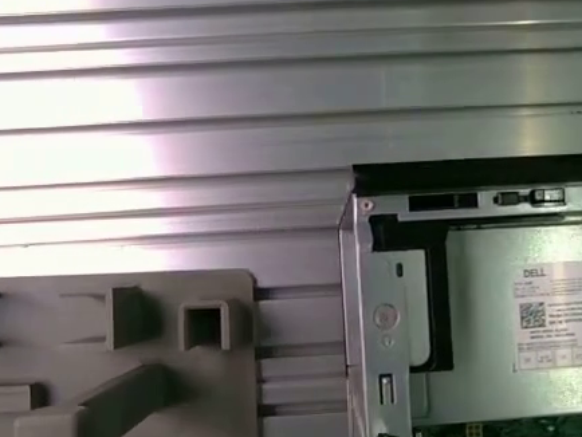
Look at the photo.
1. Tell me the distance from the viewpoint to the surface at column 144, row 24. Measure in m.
Its depth is about 0.390 metres.
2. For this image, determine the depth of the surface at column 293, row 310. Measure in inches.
It's 14.2 inches away.
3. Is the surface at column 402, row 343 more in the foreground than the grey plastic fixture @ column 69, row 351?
yep
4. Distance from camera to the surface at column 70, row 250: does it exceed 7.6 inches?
yep
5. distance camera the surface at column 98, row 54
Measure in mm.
The depth is 390 millimetres.
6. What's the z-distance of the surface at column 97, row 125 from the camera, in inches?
The surface at column 97, row 125 sits about 15.1 inches away.
